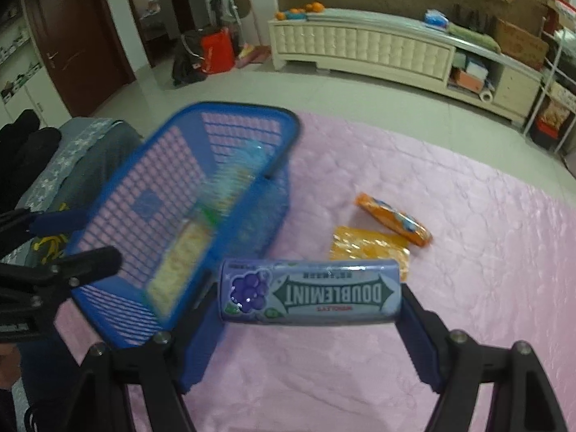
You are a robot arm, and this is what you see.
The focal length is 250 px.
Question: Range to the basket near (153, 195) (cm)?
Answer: 26.2 centimeters.

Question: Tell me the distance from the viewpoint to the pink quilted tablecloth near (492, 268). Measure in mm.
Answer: 266 millimeters.

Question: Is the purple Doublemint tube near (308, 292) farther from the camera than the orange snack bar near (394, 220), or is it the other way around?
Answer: The orange snack bar.

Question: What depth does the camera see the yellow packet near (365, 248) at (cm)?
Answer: 29.5 centimeters.

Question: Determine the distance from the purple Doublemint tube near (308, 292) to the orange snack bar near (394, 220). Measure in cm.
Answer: 21.6 centimeters.

